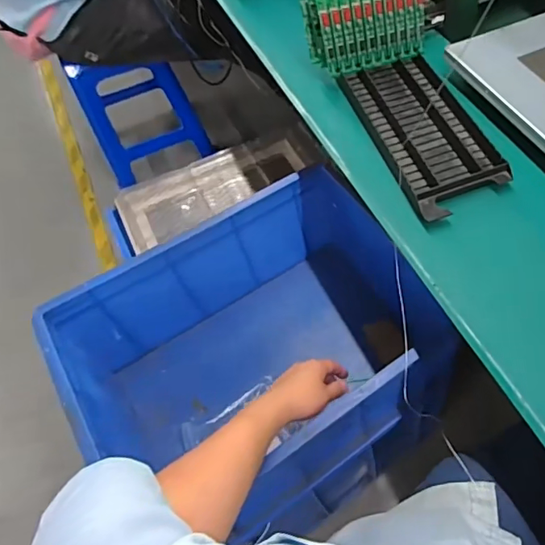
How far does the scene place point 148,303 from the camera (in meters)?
0.926

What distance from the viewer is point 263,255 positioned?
0.993m

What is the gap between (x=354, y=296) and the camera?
3.237 feet

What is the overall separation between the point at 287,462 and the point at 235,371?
1.077 feet

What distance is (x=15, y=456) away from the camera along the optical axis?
57.71 inches

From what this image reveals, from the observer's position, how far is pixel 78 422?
0.740 metres

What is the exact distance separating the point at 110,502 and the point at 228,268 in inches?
26.19

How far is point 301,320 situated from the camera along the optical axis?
99.2cm

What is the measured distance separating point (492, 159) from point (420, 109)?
0.152 m

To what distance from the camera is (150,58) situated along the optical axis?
150.9 centimetres

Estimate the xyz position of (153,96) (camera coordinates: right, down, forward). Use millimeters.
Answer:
(-382, -631, 1871)

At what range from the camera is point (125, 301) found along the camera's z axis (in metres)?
0.898

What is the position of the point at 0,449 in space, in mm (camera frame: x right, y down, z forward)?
(-649, 443, 1463)

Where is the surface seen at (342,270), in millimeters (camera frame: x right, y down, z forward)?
(156, -7, 1003)

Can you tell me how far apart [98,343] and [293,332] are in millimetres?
339

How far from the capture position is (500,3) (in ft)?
2.695
